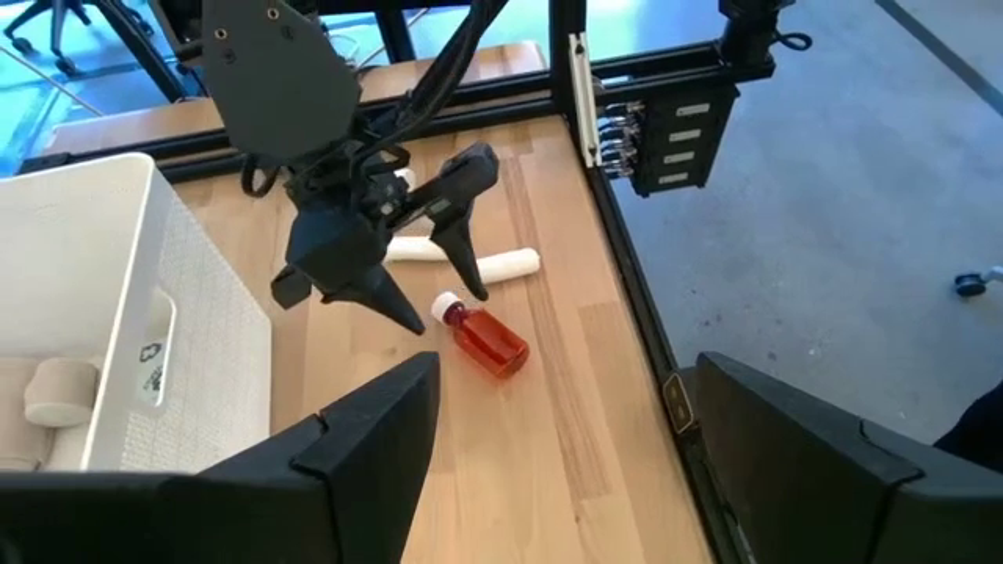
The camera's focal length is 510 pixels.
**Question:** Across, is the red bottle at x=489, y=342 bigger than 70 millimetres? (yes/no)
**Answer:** No

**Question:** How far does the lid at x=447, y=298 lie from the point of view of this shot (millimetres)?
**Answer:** Depth: 499 millimetres.

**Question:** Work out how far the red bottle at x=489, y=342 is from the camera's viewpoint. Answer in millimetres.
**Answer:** Maybe 478 millimetres.

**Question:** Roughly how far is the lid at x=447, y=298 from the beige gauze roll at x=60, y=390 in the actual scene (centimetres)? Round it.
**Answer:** I get 36 centimetres.

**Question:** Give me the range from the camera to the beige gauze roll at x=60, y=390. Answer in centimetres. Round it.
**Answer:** Approximately 46 centimetres.

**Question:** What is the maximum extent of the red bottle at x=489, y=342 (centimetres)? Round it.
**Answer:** I'd say 10 centimetres.

